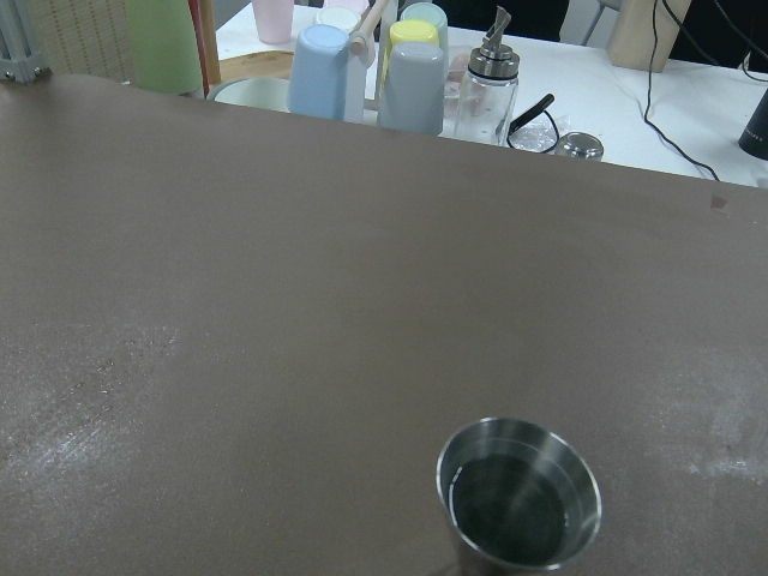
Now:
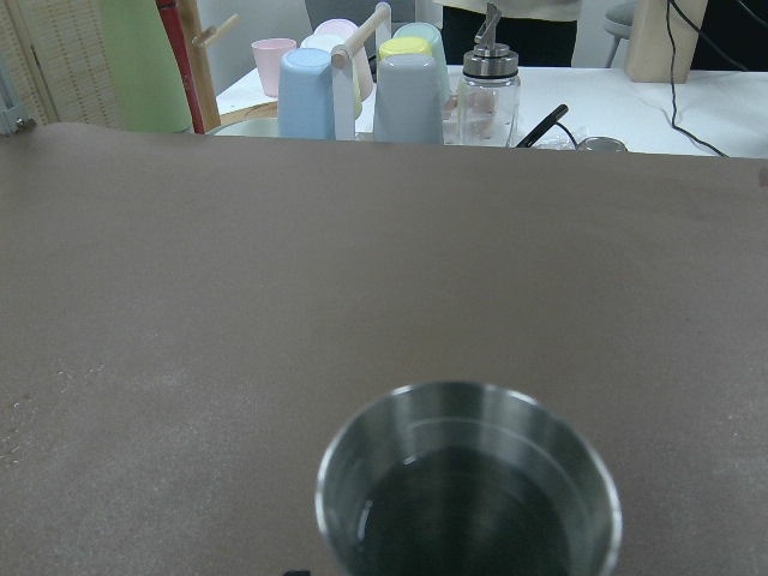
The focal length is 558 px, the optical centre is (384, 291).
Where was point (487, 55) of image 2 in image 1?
[492, 57]
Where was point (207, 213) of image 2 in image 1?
[236, 192]
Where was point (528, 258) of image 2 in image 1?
[517, 263]
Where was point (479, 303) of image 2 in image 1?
[477, 302]
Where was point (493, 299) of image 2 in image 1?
[488, 299]
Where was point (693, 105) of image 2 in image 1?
[665, 97]
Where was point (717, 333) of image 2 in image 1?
[659, 342]
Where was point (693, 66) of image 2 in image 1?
[670, 56]
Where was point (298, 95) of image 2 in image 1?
[313, 73]
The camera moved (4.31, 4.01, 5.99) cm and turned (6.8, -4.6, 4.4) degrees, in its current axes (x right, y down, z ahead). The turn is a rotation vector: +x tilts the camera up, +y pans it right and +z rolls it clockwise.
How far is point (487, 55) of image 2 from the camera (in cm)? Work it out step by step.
Match in image 1: (492, 57)
Lens distortion: small
Without the rotation = (492, 57) rotated by (-6.8, 4.6, -4.4) degrees = (518, 119)
Disparity in y = 119 - 55 = 64 px
Pixels from centre = 119 - 291 = -172 px
Depth = (focal length · move down - pixels from centre · move ahead) / disparity = (558 · 4.01 - (-172) · 5.99) / 64 = (2237.58 - (-1030.28)) / 64 = 3267.86 / 64 = 51.1 cm
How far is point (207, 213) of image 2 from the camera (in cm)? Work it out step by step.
Match in image 1: (236, 192)
Lens distortion: small
Without the rotation = (236, 192) rotated by (-6.8, 4.6, -4.4) degrees = (280, 270)
Disparity in x = 280 - 207 = 73 px
Pixels from centre = 280 - 384 = -104 px
Depth = (focal length · move right - pixels from centre · move ahead) / disparity = (558 · 4.31 - (-104) · 5.99) / 73 = (2404.98 - (-622.96)) / 73 = 3027.94 / 73 = 41.5 cm
